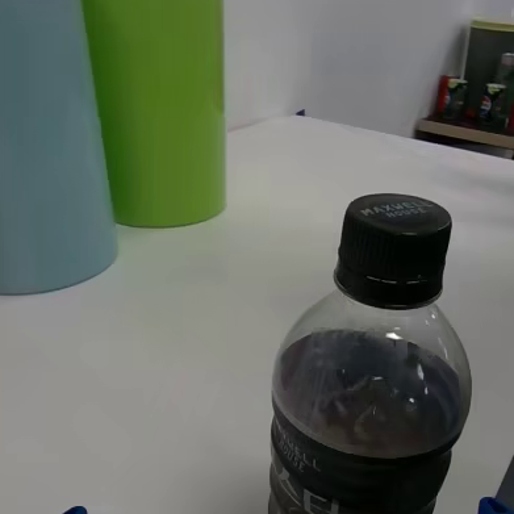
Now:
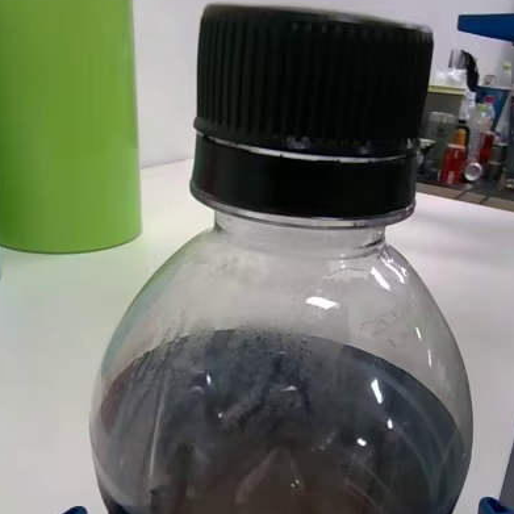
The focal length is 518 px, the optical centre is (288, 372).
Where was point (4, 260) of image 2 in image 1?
[120, 235]
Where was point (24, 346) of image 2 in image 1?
[150, 311]
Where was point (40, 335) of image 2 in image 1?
[160, 302]
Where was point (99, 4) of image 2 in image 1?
[200, 14]
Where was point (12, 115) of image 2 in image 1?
[128, 114]
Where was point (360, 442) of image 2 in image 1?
[411, 400]
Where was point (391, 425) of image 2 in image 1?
[426, 391]
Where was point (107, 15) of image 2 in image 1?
[205, 22]
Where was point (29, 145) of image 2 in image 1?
[141, 138]
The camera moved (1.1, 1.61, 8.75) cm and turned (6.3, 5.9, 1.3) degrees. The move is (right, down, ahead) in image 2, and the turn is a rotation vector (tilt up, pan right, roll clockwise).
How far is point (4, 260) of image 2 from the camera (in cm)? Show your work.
Same point in image 1: (120, 235)
Lens distortion: small
Without the rotation = (120, 235) rotated by (-6.3, -5.9, -1.3) degrees = (61, 295)
Disparity in x = 61 - 4 = 57 px
Pixels from centre = 61 - 288 = -227 px
Depth = (focal length × move right - pixels from centre × move ahead) / disparity = (518 × 1.1 - (-227) × 8.75) / 57 = (569.8 - (-1986.25)) / 57 = 2556.05 / 57 = 44.8 cm
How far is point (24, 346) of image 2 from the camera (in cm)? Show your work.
Same point in image 1: (150, 311)
Lens distortion: small
Without the rotation = (150, 311) rotated by (-6.3, -5.9, -1.3) degrees = (91, 371)
Disparity in x = 91 - 24 = 67 px
Pixels from centre = 91 - 288 = -197 px
Depth = (focal length × move right - pixels from centre × move ahead) / disparity = (518 × 1.1 - (-197) × 8.75) / 67 = (569.8 - (-1723.75)) / 67 = 2293.55 / 67 = 34.2 cm
